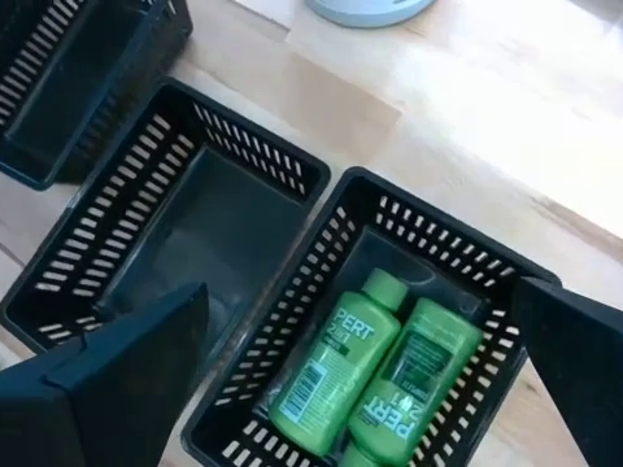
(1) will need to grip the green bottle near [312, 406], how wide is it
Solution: about 3.3 cm
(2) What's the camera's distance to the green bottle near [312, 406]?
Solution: about 20.9 cm
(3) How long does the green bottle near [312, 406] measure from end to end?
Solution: about 9.6 cm
